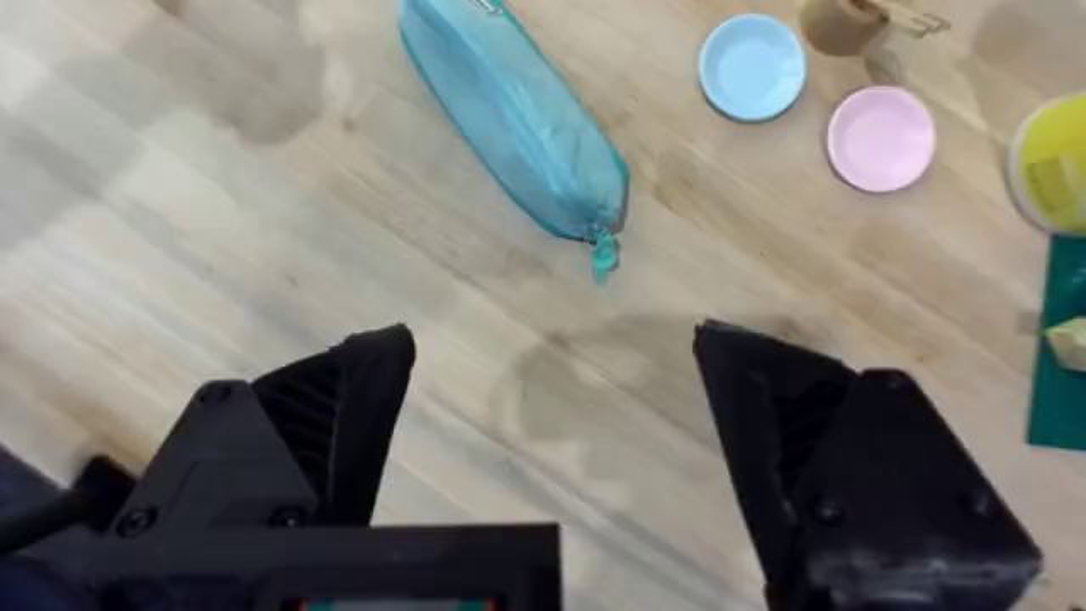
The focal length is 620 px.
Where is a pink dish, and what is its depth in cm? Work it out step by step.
Position in the image: (879, 141)
Endpoints: (827, 140), (935, 140)
Span in the image = 935 - 827 = 108 px
Real span: about 7.9 cm
Distance from the camera = focal length * real span / span in the image = 620 * 7.9 / 108 = 45.4 cm
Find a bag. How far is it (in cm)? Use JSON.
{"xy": [540, 145], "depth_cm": 39.2}
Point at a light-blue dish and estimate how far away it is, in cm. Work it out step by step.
Position in the image: (752, 65)
Endpoints: (699, 67), (805, 67)
Span in the image = 805 - 699 = 106 px
Real span: about 7.8 cm
Distance from the camera = focal length * real span / span in the image = 620 * 7.8 / 106 = 45.6 cm
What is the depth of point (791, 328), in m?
0.478
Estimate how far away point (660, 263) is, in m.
0.481
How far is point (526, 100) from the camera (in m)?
0.393
